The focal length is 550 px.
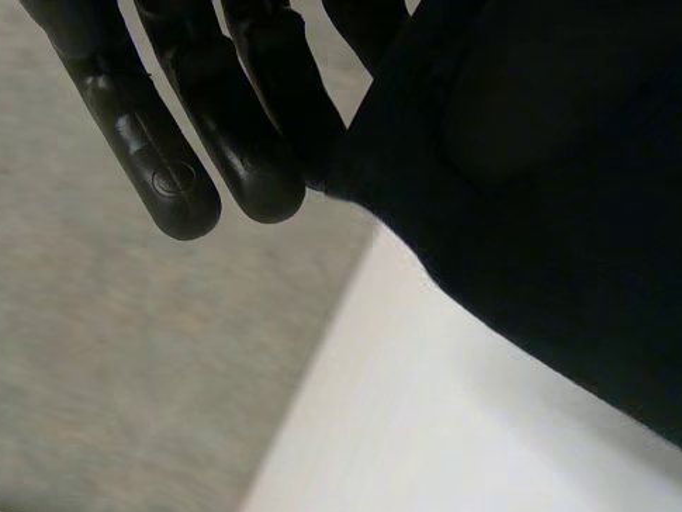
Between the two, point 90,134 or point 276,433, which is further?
point 276,433

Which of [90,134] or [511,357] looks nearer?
[511,357]

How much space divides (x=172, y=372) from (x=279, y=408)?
12.9 centimetres

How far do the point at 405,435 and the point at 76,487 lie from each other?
1.362 feet

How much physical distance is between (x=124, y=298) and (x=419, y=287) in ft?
1.041

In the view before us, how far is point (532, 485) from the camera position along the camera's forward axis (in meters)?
0.267

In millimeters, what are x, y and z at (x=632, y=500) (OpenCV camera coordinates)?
(113, 94, 219)

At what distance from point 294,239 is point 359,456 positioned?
0.261 m

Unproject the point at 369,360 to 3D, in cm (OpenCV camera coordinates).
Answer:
(2.5, 9.3, 49.9)

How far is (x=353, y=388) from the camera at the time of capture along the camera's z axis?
500 millimetres

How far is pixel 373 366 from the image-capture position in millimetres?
483

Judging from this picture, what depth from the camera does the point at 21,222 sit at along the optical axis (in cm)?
54.6

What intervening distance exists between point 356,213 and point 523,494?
0.405 meters

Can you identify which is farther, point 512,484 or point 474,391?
point 474,391

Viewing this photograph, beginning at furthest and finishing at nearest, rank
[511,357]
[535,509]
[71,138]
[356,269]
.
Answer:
[356,269] > [71,138] > [511,357] > [535,509]

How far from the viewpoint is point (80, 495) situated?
0.604 m

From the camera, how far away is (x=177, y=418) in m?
0.617

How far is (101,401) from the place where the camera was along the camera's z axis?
0.594 m

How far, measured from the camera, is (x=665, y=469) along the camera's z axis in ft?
0.698

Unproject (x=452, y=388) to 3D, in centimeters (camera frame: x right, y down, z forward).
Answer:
(7.1, 8.5, 36.1)

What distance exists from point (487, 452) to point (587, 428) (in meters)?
0.069

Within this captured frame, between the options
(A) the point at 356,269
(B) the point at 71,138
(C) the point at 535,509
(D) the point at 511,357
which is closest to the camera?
(C) the point at 535,509

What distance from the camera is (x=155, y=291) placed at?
59.0 cm
